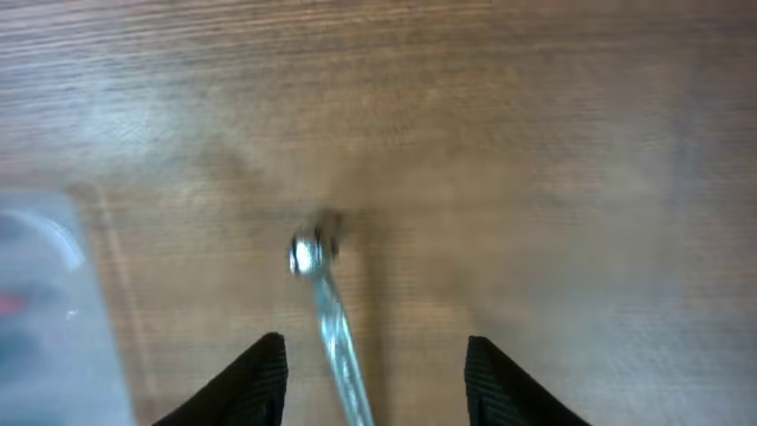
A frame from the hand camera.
- vertical aim offset for the metal wrench, gripper frame (inches; use signs: + is down): -0.3
- the metal wrench left or right of hand: left
- TCP approach offset of the metal wrench (inches): 1.5
